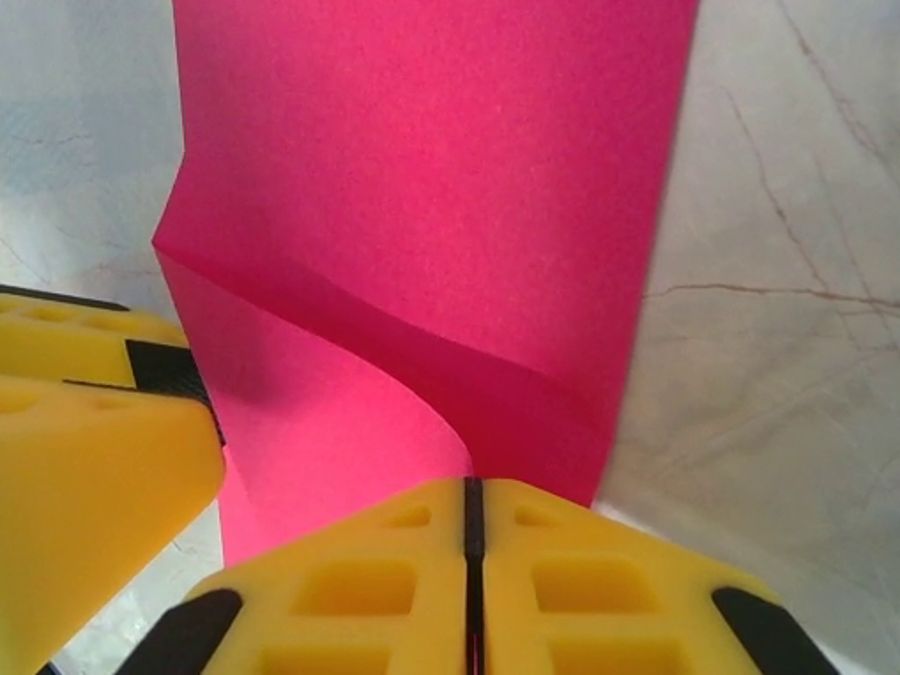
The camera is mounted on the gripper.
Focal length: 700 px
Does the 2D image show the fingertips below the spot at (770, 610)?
no

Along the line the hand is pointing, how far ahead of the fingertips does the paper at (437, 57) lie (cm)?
2.6

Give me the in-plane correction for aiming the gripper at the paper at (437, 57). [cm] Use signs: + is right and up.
(-0.5, 5.5)

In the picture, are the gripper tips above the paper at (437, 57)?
no

